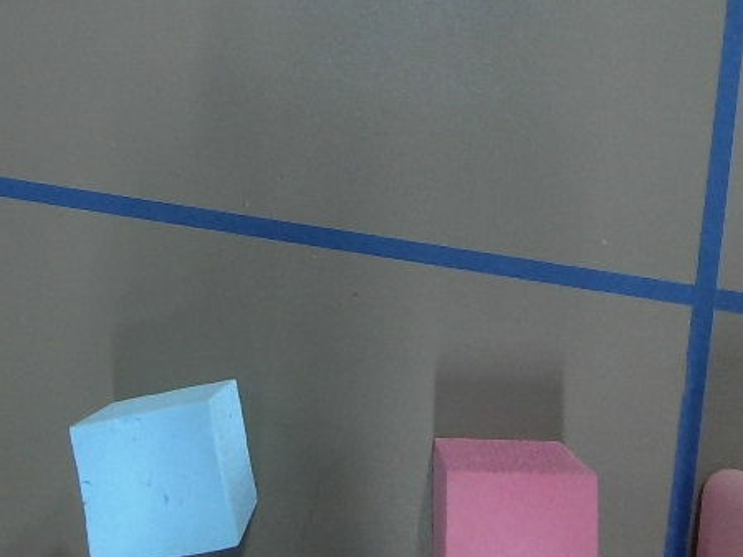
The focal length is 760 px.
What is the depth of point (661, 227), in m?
0.369
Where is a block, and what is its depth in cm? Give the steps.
Position in the image: (162, 460)
Opposite edges: (82, 490), (248, 461)
Size in pixels = sqrt((248 - 82)^2 + (490 - 461)^2) = 169 px
Real size ≈ 7.5 cm
Distance = focal length * real size / size in pixels = 760 * 7.5 / 169 = 33.7 cm
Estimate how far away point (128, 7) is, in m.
0.400
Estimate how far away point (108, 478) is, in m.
0.314
